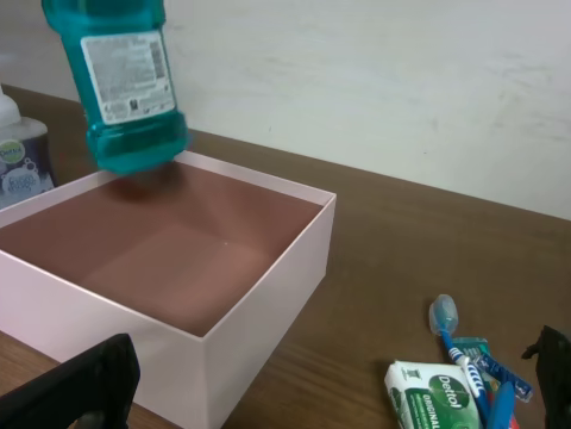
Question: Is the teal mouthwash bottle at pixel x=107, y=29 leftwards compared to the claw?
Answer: Yes.

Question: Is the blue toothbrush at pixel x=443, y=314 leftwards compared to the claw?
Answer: No.

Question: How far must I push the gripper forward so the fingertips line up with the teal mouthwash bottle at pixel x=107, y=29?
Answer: The remaining forward travel before the fingers are even with the teal mouthwash bottle at pixel x=107, y=29 is 20.4cm.

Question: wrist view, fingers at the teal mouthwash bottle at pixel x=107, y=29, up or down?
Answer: In this camera frame, the fingers aim at the teal mouthwash bottle at pixel x=107, y=29 once they move up.

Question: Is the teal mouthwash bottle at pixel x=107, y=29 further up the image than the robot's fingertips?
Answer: Yes.

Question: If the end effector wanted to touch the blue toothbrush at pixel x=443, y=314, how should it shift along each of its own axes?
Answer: In the gripper's frame, the offset from the fingertips to the blue toothbrush at pixel x=443, y=314 is 10.2cm to the right, 14.4cm down and 19.4cm forward.

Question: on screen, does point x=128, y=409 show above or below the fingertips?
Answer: Point x=128, y=409 appears below the fingertips in the image.

